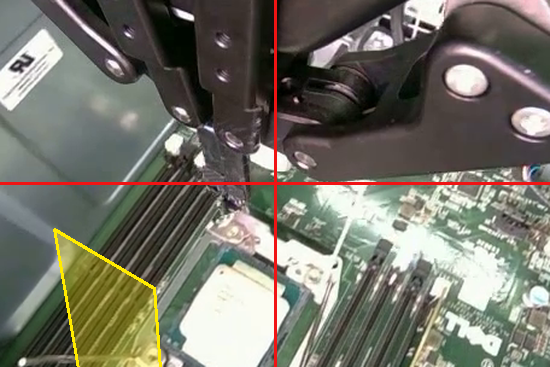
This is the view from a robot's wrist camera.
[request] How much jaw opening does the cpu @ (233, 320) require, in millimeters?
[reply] The cpu @ (233, 320) is approximately 42 mm in width.
